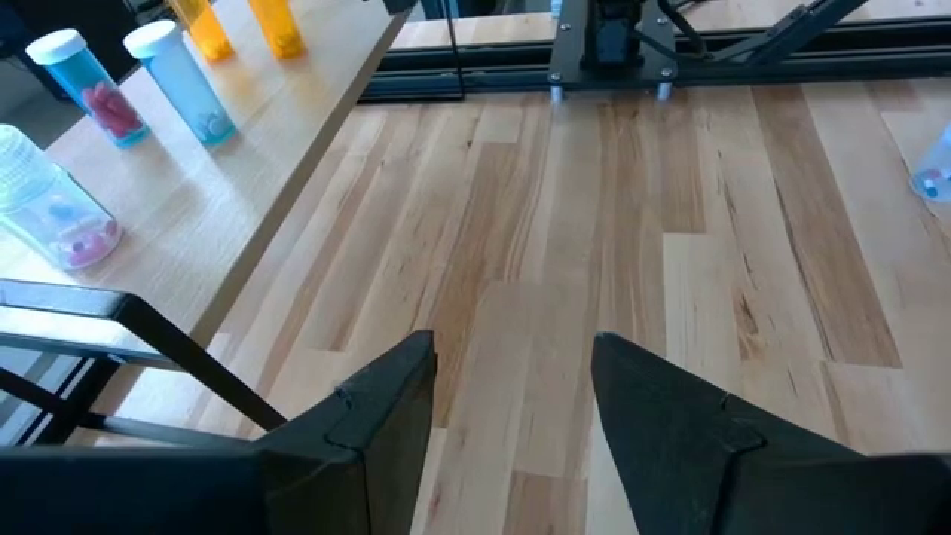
finger alignment to the white cap at (61, 43) (centimetres; use signs: + is right and down) ... (-23, -8)
axial distance tip to the yellow bottle at (213, 34) (centimetres) ... 28
gripper aim correction toward the yellow bottle at (213, 34) (centimetres; count right and down as positive) ... (-20, -10)
